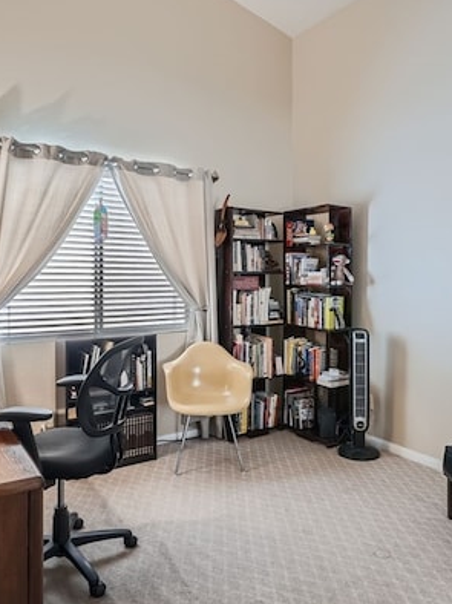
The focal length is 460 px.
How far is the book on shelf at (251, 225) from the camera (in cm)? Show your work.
Endpoints: (233, 219), (266, 219)
True span ≈ 28.8 cm
Span in pixels = 266 − 233 = 33 px
Depth = focal length × true span / span in pixels = 460 × 28.8 / 33 = 401.5 cm
